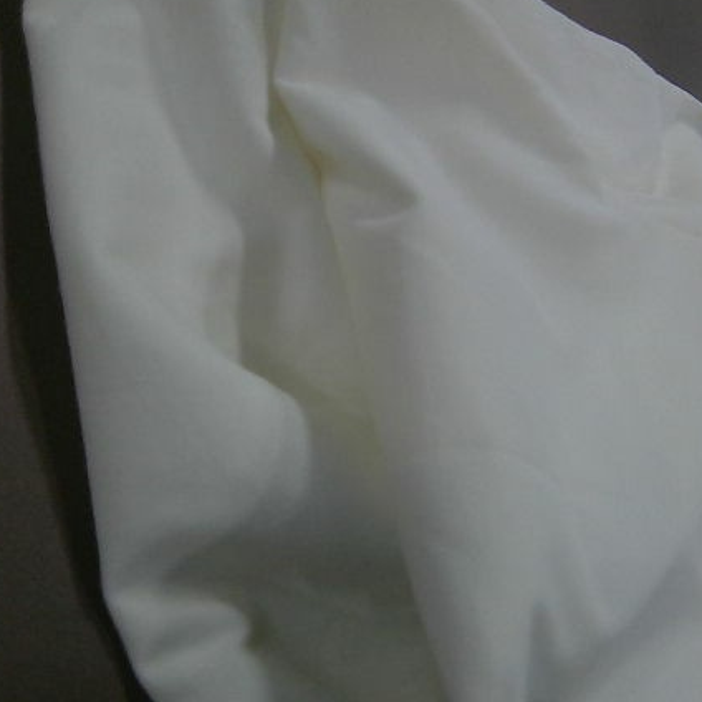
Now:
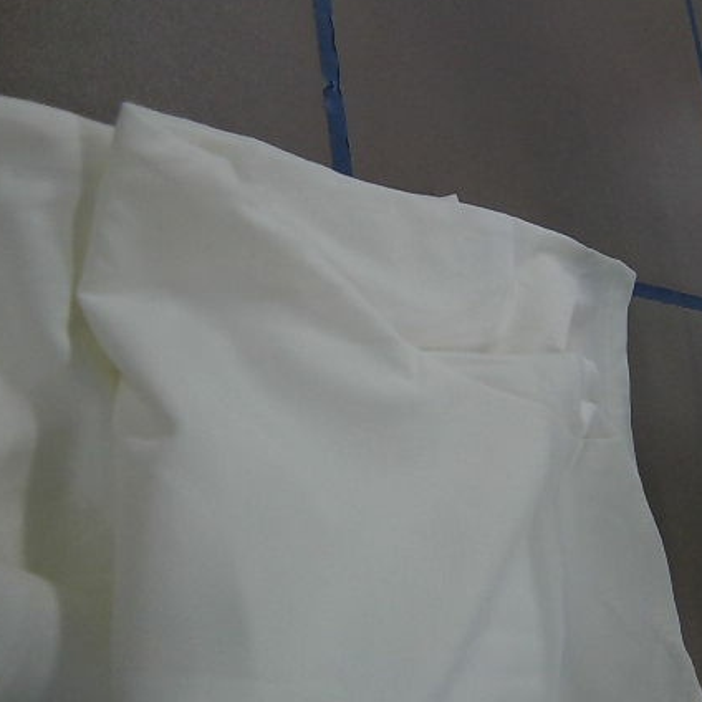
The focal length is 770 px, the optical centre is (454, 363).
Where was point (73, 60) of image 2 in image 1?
out of view
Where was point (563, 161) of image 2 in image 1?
[677, 44]
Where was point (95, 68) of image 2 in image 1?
out of view
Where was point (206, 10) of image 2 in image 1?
out of view
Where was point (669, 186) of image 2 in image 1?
out of view
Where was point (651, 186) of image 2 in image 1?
out of view
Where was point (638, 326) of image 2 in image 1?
out of view
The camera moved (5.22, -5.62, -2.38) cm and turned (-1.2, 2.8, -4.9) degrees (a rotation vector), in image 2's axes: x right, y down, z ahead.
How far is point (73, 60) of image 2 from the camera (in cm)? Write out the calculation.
Same point in image 1: out of view, so can't triangulate
Estimated depth ≈ 24.2 cm
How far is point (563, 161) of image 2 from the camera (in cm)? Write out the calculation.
Same point in image 1: (677, 44)
Lens distortion: small
Corrected for the turn = (677, 44) rotated by (1.2, -2.8, 4.9) degrees = (665, 48)
Disparity in y = 48 − 161 = -113 px
Pixels from centre = 48 − 363 = -315 px
Depth = (focal length × move down − pixels from centre × move ahead) ÷ disparity = (770 × (-5.62) − (-315) × (-2.38)) ÷ (-113) = (-4327.4 − 749.7) ÷ (-113) = -5077.1 ÷ (-113) = 44.9 cm
